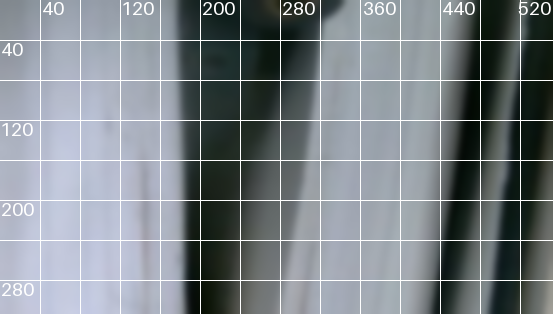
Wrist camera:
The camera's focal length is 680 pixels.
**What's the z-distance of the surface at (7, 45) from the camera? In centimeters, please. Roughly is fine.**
Approximately 7 cm

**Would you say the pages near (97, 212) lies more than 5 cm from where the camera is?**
Yes

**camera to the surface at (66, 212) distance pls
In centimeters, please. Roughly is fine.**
Approximately 7 cm

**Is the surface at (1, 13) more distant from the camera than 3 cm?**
Yes

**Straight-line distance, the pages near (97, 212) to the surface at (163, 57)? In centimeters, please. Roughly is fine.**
Approximately 2 cm

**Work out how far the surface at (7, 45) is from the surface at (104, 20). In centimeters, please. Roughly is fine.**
Approximately 1 cm

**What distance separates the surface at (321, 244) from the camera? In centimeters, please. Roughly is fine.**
Approximately 9 cm

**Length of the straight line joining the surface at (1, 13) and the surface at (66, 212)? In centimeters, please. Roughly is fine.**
Approximately 2 cm

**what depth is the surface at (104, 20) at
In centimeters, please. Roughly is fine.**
Approximately 7 cm

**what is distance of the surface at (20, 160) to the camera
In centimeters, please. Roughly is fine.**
Approximately 7 cm

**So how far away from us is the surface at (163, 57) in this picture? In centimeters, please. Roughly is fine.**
Approximately 8 cm

